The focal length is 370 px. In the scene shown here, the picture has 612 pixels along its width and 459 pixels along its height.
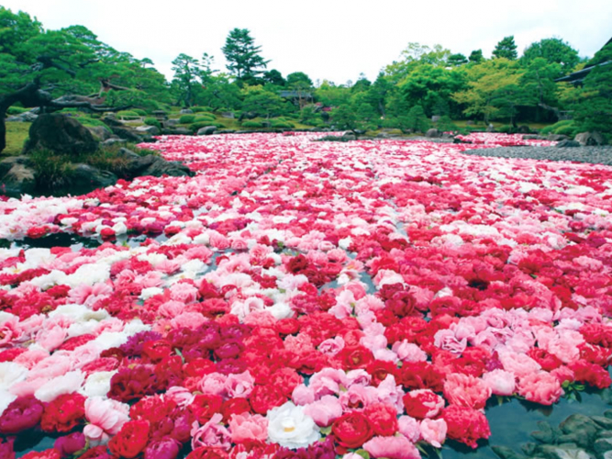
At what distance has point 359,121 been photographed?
2839cm

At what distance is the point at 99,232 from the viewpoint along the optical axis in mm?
4855

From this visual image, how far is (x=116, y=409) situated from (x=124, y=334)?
72 centimetres

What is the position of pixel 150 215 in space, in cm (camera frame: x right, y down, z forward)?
(-225, -21, 544)

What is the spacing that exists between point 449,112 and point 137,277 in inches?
1451

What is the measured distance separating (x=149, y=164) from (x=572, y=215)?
31.0ft

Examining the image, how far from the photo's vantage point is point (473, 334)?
2391 mm

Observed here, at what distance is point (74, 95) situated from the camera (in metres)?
14.2

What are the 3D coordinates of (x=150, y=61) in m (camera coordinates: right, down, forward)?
(-14.41, -15.55, 34.57)

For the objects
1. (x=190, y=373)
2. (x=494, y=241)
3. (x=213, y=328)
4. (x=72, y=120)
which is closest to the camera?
(x=190, y=373)

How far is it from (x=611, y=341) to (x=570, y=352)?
0.40 meters

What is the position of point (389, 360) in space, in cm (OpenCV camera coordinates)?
(51, 79, 220)

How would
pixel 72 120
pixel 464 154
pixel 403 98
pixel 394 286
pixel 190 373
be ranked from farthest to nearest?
pixel 403 98
pixel 464 154
pixel 72 120
pixel 394 286
pixel 190 373

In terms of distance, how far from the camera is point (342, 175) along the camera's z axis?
8.64m

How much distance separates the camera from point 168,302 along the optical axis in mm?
2851

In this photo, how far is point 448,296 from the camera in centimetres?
289

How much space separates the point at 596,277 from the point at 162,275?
3931mm

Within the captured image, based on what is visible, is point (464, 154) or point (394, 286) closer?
point (394, 286)

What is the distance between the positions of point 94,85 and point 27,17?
26.9 meters

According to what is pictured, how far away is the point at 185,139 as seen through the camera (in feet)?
70.4

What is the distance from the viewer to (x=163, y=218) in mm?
5303

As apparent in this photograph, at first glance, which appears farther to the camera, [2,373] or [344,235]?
[344,235]

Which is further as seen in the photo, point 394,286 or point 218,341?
point 394,286
